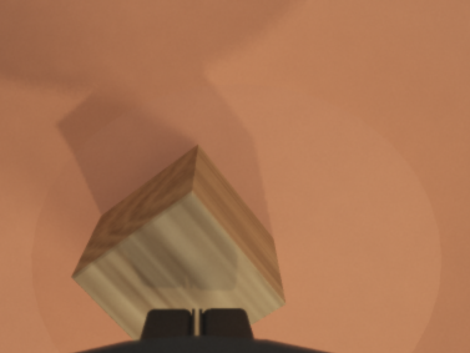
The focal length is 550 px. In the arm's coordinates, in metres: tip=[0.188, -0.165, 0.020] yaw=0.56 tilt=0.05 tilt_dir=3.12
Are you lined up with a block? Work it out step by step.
Block: at (181, 250)
Where the gripper would land: (199, 302)
Error right in the picture ≈ -0.004 m
Error up in the picture ≈ 0.014 m
Picture right, in the arm's axes = (cos(yaw), sin(yaw)) = (cos(0.56), sin(0.56)) = (0.847, 0.531)
Picture up, in the arm's axes = (-sin(yaw), cos(yaw)) = (-0.531, 0.847)
Move = error right × picture right + error up × picture up = -0.004 × (0.847, 0.531) + 0.014 × (-0.531, 0.847) = (-0.011, 0.010) m
New position = tip + move = (0.188, -0.165) + (-0.011, 0.010) = (0.177, -0.155) m
Distance to move = √((-0.011)² + 0.010²) = 0.015 m
Lined up (within 0.02 m)? 0.015 < 0.02, so yes
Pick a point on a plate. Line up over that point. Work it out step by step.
Plate: at (318, 125)
Where the gripper would land: (199, 302)
Error right in the picture ≈ 0.031 m
Error up in the picture ≈ 0.035 m
Picture right, in the arm's axes = (cos(yaw), sin(yaw)) = (cos(0.56), sin(0.56)) = (0.847, 0.531)
Picture up, in the arm's axes = (-sin(yaw), cos(yaw)) = (-0.531, 0.847)
Move = error right × picture right + error up × picture up = 0.031 × (0.847, 0.531) + 0.035 × (-0.531, 0.847) = (0.008, 0.046) m
New position = tip + move = (0.188, -0.165) + (0.008, 0.046) = (0.196, -0.119) m
Distance to move = √(0.008² + 0.046²) = 0.047 m
Lined up before moving (within 0.02 m)? 0.047 ≥ 0.02, so no
